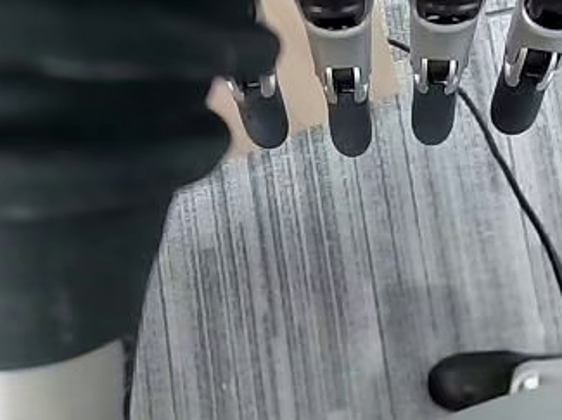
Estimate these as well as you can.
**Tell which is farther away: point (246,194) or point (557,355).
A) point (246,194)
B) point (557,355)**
A

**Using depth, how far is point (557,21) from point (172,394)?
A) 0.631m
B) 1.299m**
A

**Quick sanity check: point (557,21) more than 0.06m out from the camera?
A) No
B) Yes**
B

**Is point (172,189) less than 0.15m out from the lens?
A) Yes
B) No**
A

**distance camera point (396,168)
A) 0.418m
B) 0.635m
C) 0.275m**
B

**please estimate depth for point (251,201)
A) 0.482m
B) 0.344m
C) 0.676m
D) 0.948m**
C

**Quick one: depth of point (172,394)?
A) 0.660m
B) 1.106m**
A

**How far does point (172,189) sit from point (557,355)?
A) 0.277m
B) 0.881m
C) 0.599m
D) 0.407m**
C

